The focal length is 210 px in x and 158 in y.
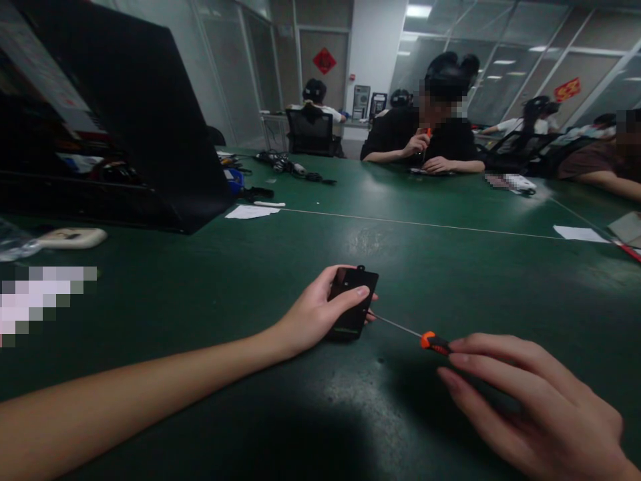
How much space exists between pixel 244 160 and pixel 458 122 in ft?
3.138

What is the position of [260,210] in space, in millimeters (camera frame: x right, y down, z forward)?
(-144, -100, 556)

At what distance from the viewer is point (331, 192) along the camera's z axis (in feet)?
2.169

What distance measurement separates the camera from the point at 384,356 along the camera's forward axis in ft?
0.812

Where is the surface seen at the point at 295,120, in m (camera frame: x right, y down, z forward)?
(-0.226, -1.570, 2.142)

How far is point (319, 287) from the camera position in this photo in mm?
256

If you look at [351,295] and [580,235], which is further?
[580,235]

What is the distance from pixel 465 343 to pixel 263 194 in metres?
0.604

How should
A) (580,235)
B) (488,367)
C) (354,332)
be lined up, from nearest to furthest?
(488,367) < (354,332) < (580,235)

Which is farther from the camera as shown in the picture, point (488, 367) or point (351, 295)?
point (351, 295)

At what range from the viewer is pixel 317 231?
473 millimetres

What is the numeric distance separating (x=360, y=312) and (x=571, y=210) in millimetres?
867

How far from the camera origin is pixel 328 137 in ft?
7.190

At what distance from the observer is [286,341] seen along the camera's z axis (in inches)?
8.41

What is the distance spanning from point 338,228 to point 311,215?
96 mm

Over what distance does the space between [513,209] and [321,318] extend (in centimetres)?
73.4

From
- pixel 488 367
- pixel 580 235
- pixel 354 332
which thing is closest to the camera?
pixel 488 367

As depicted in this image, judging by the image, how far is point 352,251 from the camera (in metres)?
0.409

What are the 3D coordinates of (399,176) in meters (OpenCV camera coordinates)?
(0.323, -0.346, 0.826)

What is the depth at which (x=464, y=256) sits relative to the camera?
0.385 metres

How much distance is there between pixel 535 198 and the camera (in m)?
0.656

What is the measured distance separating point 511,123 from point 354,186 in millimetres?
2509
